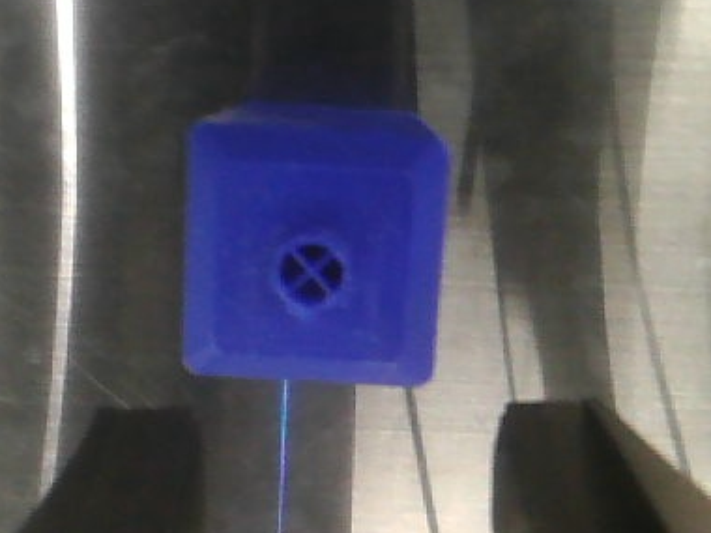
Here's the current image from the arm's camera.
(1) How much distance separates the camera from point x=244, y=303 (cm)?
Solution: Depth: 15.5cm.
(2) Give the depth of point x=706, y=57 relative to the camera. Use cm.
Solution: Approximately 22.1cm.
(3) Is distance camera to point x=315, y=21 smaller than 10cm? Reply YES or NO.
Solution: NO
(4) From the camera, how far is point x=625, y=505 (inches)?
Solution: 3.5in, roughly.
